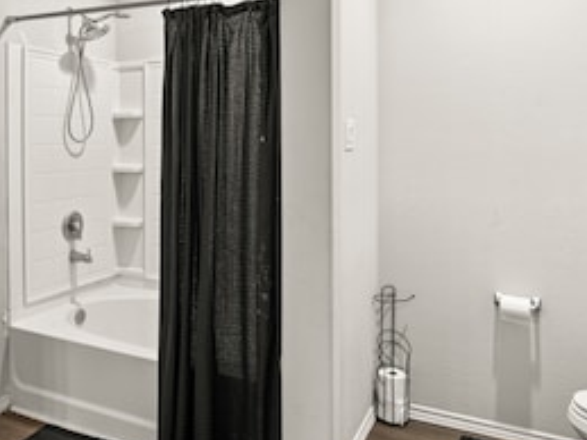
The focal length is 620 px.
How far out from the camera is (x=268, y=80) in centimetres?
244

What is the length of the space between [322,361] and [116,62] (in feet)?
7.72

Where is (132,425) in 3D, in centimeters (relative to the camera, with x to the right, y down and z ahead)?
(-74, 91, 288)

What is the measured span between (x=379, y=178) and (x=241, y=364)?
4.22 feet

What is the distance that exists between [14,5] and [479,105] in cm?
238

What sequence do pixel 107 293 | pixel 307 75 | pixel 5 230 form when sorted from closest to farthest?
pixel 307 75 → pixel 5 230 → pixel 107 293

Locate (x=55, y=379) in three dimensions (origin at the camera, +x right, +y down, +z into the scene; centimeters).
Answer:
(-116, 77, 300)

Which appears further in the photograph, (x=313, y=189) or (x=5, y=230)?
(x=5, y=230)

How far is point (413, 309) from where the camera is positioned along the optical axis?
3446 mm

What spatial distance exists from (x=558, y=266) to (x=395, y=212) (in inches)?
28.2

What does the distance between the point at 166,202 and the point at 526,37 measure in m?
1.83

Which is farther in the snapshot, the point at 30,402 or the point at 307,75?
the point at 30,402

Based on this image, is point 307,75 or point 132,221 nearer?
point 307,75

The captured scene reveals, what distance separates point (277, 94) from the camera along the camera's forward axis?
243 cm

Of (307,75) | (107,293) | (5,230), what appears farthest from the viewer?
(107,293)

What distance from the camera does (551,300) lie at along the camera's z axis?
3.24 metres

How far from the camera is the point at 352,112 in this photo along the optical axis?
2771 millimetres

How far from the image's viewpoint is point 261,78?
8.02 feet

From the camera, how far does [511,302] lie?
3.21 metres

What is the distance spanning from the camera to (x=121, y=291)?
3766mm

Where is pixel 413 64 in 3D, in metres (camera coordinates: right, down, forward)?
(0.57, -0.80, 3.28)

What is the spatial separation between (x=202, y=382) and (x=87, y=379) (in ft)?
2.26

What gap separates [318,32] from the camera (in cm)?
219
